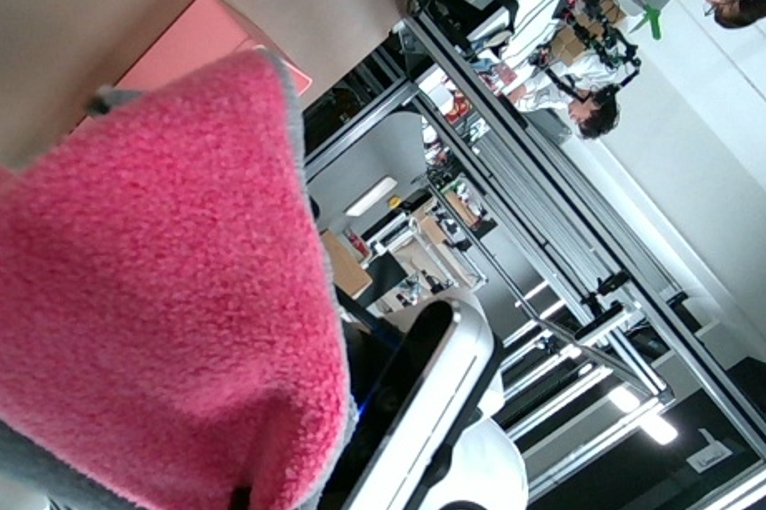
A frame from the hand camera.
A gripper closing on the cloth needs an opening of about 3.4 inches.
